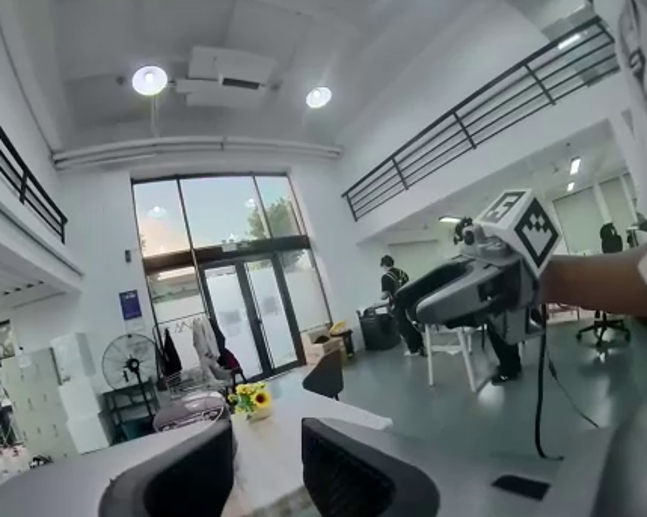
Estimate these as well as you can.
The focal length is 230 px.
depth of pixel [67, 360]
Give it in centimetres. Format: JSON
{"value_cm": 163}

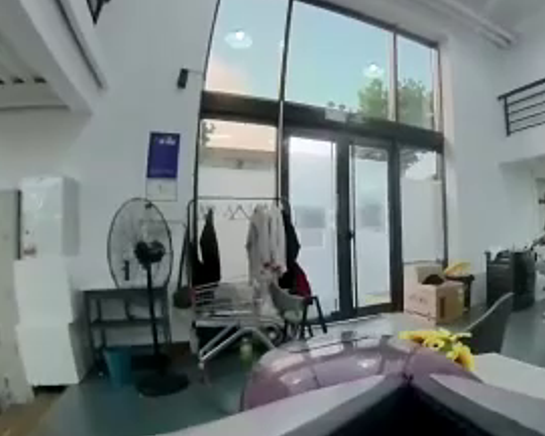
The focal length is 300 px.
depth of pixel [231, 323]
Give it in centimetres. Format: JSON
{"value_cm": 267}

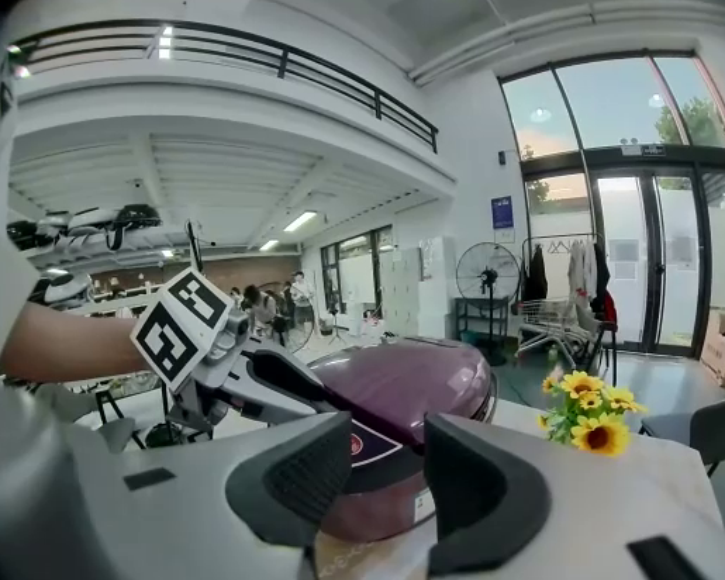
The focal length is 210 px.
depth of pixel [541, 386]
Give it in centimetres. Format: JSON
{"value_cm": 151}

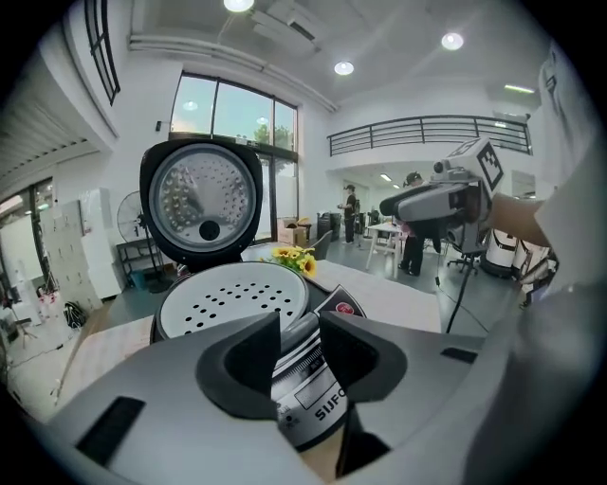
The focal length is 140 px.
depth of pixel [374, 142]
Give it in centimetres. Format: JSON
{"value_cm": 366}

